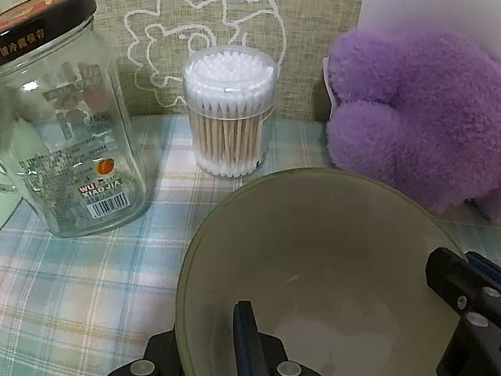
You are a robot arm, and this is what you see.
If arms enter from the left and right edges of the photo and the nearer arm always does the grasp, should the left arm take the purple plush toy? Return JSON.
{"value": "no"}
Which side of the frame, right or left, holds the bowl seen at [328, 252]? Return JSON.
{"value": "right"}
Within the frame, could more equal-width items be lined up side by side to the left of the purple plush toy than to its right? Return JSON.
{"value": "yes"}
